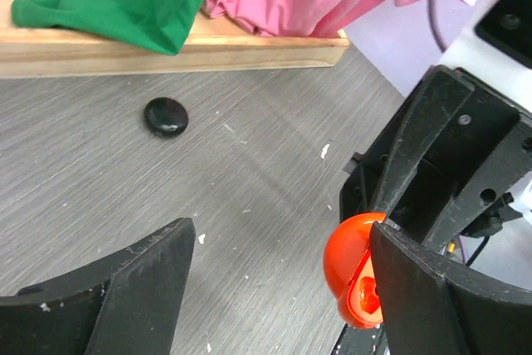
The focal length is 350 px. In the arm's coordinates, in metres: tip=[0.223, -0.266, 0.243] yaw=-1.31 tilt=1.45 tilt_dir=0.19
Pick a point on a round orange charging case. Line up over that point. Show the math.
Round orange charging case: at (347, 265)
Spot straight below the gripper: (169, 317)
Error right in the picture ≈ 0.035 m
Error up in the picture ≈ -0.011 m, after correcting for the viewing angle (in raw pixels, the point is above the landing spot)
Picture right, in the arm's axes = (cos(yaw), sin(yaw)) = (cos(-1.31), sin(-1.31)) = (0.258, -0.966)
Picture up, in the arm's axes = (-sin(yaw), cos(yaw)) = (0.966, 0.258)
Move = error right × picture right + error up × picture up = 0.035 × (0.258, -0.966) + (-0.011) × (0.966, 0.258) = (-0.002, -0.037) m
New position = tip + move = (0.223, -0.266) + (-0.002, -0.037) = (0.221, -0.303) m
Length of the move = √((-0.002)² + (-0.037)²) = 0.037 m
Already lined up (within 0.02 m)? 0.037 ≥ 0.02, so no
